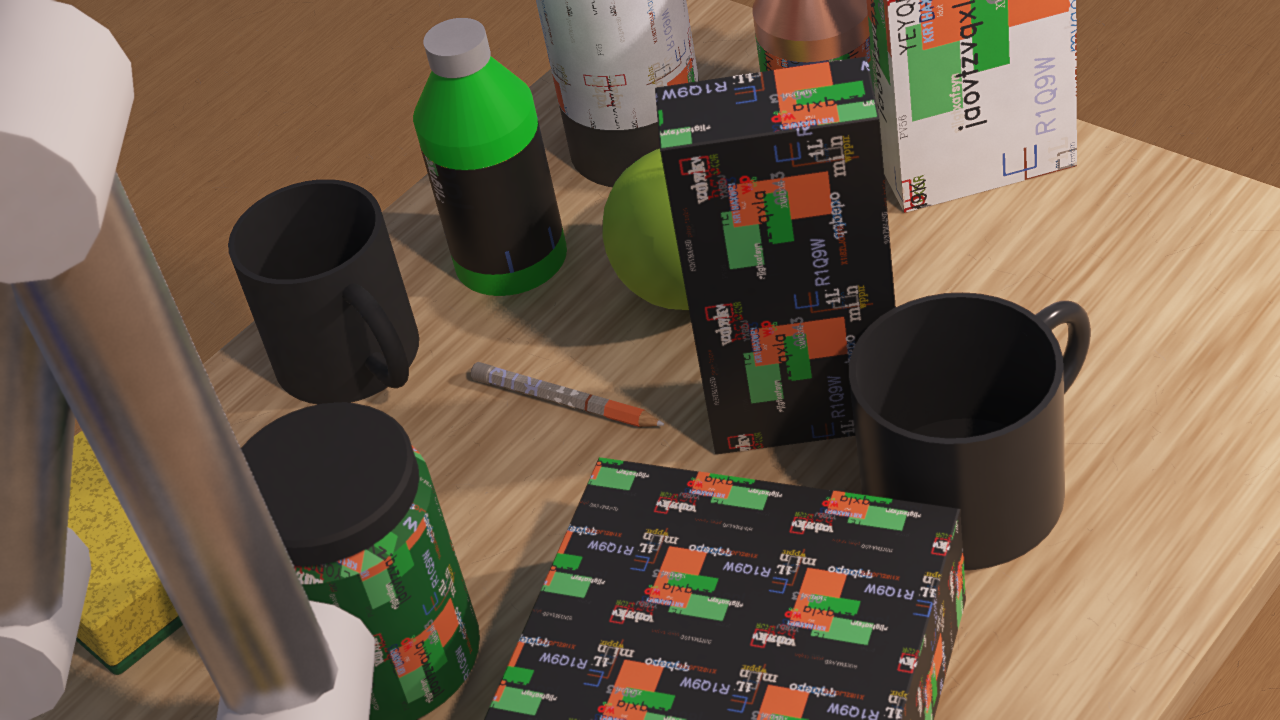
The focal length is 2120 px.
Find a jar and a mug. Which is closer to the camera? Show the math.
Jar: at (371, 546), depth: about 83.0 cm
Mug: at (335, 308), depth: about 100.5 cm
Depths: 83.0 < 100.5
Closer: jar
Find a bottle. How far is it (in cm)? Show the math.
Location: (487, 165)
Edge pixels: (427, 172), (542, 140)
Span in the image = sqrt((542 - 427)^2 + (172 - 140)^2) = 119 px
True span: about 5.9 cm
Distance from the camera = focal length * true span / span in the image = 2120 * 5.9 / 119 = 105.1 cm
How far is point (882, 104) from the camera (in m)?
1.07
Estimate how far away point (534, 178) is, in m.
1.05
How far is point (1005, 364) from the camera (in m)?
0.94
